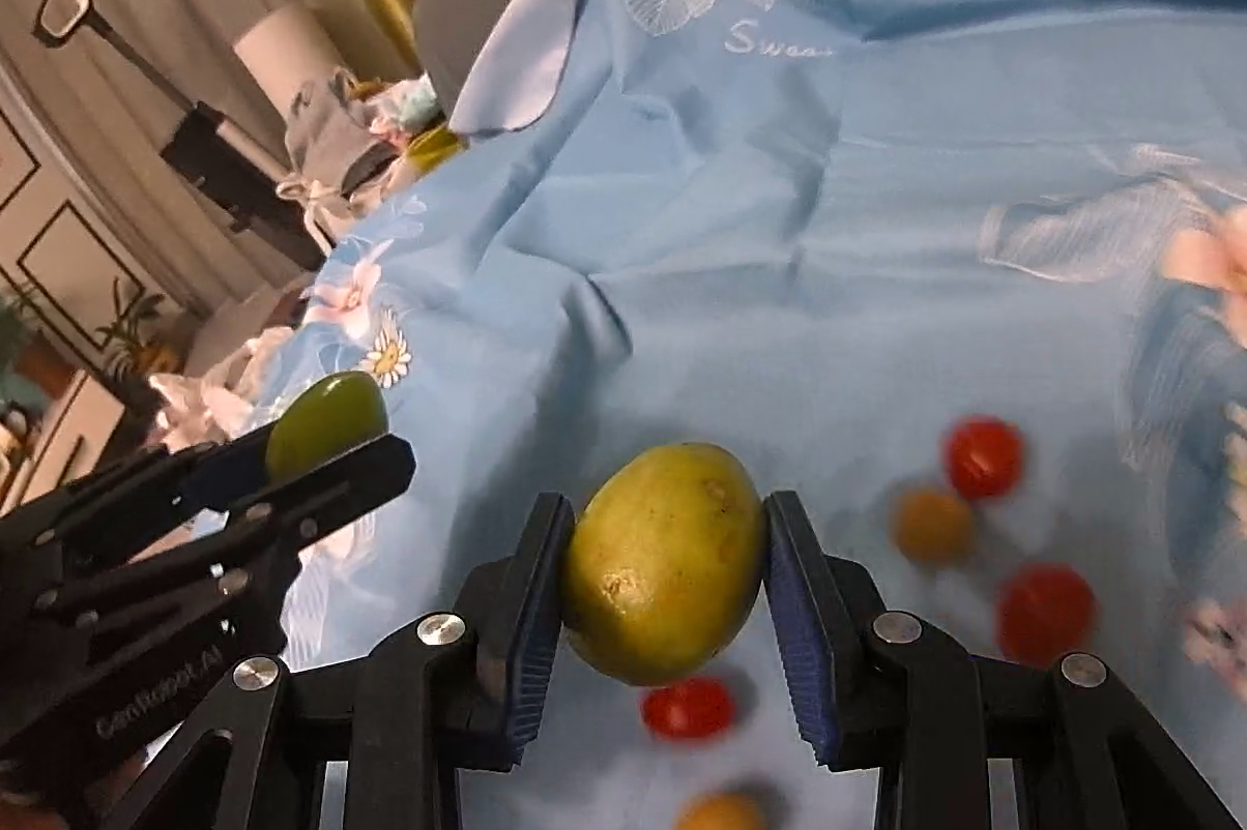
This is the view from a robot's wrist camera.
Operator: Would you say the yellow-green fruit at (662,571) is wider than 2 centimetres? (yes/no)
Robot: Yes
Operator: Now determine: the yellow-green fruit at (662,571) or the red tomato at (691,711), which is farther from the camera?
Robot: The red tomato
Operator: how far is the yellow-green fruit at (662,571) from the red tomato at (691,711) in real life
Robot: ~10.8 centimetres
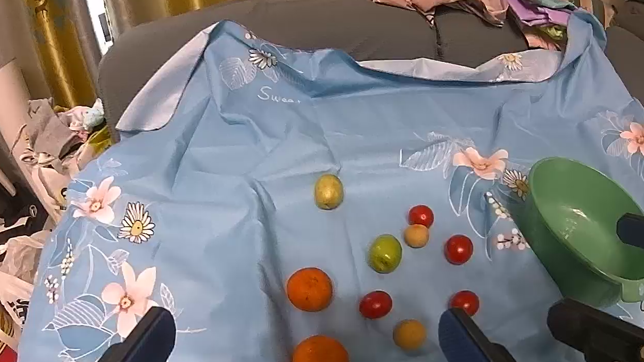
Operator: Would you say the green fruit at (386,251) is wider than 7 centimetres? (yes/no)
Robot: No
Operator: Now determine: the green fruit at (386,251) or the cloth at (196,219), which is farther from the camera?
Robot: The cloth
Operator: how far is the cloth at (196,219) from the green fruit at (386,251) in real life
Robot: ~21.9 centimetres
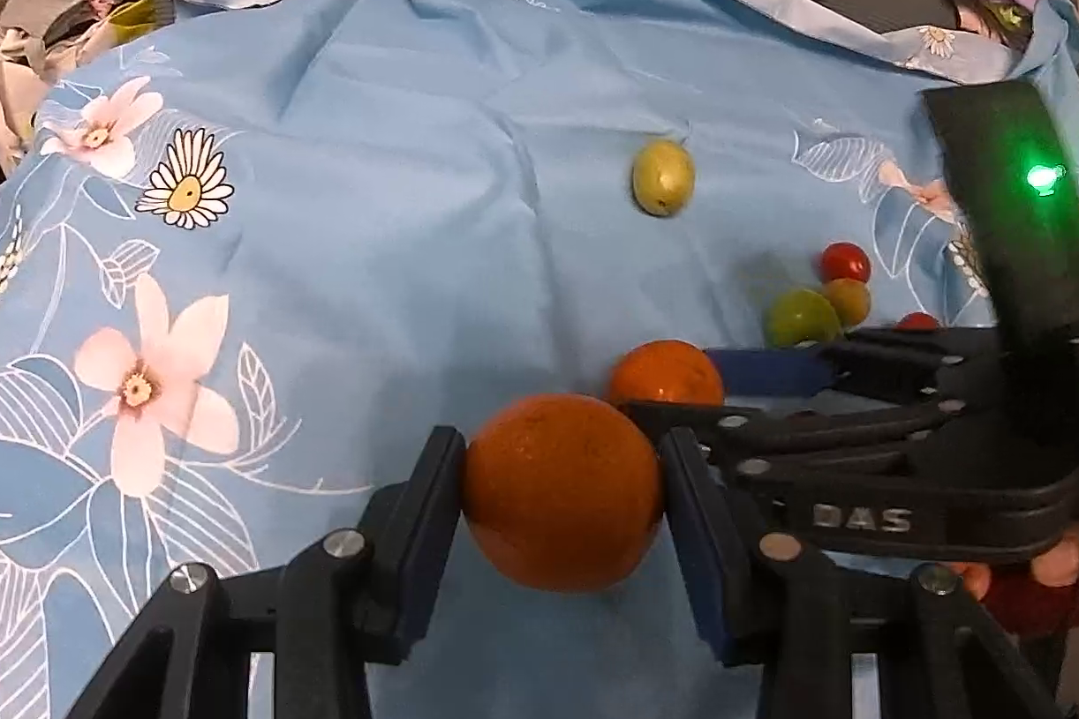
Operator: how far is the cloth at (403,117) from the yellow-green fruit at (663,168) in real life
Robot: ~13.5 centimetres
